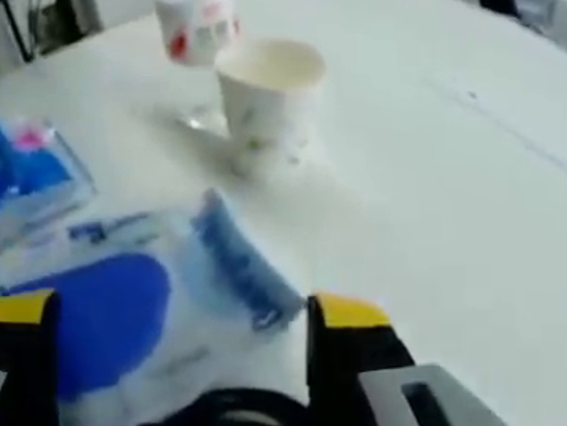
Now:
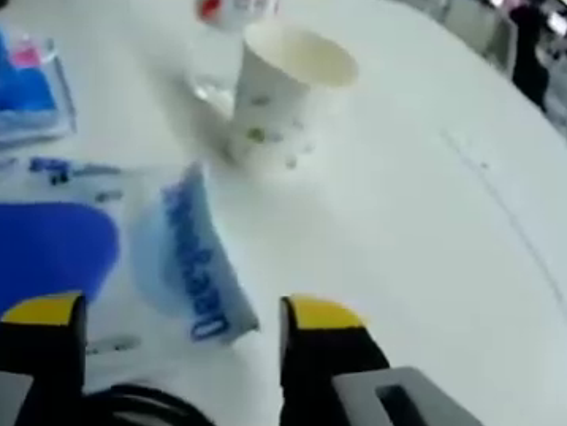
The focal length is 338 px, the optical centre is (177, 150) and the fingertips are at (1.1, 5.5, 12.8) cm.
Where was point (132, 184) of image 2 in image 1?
[163, 222]
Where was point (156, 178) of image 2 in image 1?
[181, 211]
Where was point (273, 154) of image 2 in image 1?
[274, 157]
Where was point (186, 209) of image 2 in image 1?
[215, 230]
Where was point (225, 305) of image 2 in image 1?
[273, 297]
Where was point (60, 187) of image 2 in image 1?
[102, 244]
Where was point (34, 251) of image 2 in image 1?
[98, 304]
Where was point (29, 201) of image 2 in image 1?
[79, 265]
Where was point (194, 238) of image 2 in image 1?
[230, 251]
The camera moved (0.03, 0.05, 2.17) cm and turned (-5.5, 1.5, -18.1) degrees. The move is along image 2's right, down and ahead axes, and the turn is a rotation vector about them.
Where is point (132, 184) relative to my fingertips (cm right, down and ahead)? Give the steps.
Match in image 1: (163, 222)
Lens distortion: small
Without the rotation = (163, 222) rotated by (5.5, -1.5, 18.1) degrees = (138, 180)
Disparity in x = 138 - 132 = 6 px, too small to triangulate
Estimated depth: about 18.3 cm
Right of the camera = (x - centre x) * depth / focal length = (132 - 177) * 18.3 / 338 = -2.4 cm
Down from the camera = (y - centre y) * depth / focal length = (184 - 150) * 18.3 / 338 = 1.8 cm
Offset = (right, down, depth) - fingertips = (-2.4, 1.8, 18.3) - (1.1, 5.5, 12.8) = (-3.5, -3.7, 5.5) cm
Between the fingers? no
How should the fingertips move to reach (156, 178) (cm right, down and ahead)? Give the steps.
Match in image 1: (181, 211)
Lens distortion: small
Without the rotation = (181, 211) rotated by (5.5, -1.5, 18.1) degrees = (158, 175)
Disparity in y = 175 - 178 = -3 px, too small to triangulate
Estimated depth: about 19.0 cm
Right of the camera = (x - centre x) * depth / focal length = (156 - 177) * 19.0 / 338 = -1.2 cm
Down from the camera = (y - centre y) * depth / focal length = (178 - 150) * 19.0 / 338 = 1.6 cm
Offset = (right, down, depth) - fingertips = (-1.2, 1.6, 19.0) - (1.1, 5.5, 12.8) = (-2.3, -3.9, 6.2) cm
Between the fingers? no
